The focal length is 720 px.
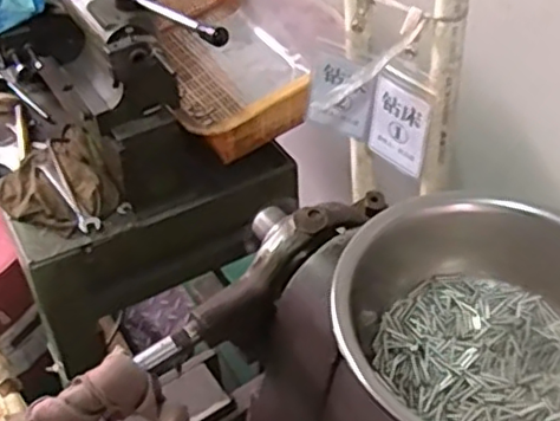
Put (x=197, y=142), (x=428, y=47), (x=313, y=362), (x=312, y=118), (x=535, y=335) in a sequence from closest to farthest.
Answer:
(x=535, y=335)
(x=313, y=362)
(x=428, y=47)
(x=312, y=118)
(x=197, y=142)

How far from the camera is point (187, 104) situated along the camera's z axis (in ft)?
3.52

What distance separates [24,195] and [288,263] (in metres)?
0.50

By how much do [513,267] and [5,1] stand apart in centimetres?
73.3

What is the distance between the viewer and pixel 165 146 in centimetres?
88.7

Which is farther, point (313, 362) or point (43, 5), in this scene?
point (43, 5)

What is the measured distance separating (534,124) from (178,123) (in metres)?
0.48

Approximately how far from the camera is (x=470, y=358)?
0.44 m

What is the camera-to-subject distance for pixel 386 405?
1.202 ft

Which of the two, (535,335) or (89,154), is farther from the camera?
(89,154)

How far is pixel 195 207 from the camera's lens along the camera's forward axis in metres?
0.93

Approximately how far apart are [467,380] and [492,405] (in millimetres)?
19

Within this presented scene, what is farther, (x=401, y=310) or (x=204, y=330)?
(x=204, y=330)

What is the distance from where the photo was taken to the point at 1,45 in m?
0.91

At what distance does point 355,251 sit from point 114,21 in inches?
19.64

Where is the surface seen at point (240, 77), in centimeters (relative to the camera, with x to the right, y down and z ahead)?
(-6.2, -20.9, 112.3)

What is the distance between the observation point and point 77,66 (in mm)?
915

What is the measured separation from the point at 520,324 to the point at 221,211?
1.769ft

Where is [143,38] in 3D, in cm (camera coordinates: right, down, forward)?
(-15.3, -19.2, 79.4)

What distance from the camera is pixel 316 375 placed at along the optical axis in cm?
51.8

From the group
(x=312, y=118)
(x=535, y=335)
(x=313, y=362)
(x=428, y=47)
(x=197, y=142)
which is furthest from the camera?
(x=197, y=142)

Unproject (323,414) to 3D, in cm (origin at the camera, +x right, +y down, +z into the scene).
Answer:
(3.1, 14.7, 52.8)

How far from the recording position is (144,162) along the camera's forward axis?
882 millimetres
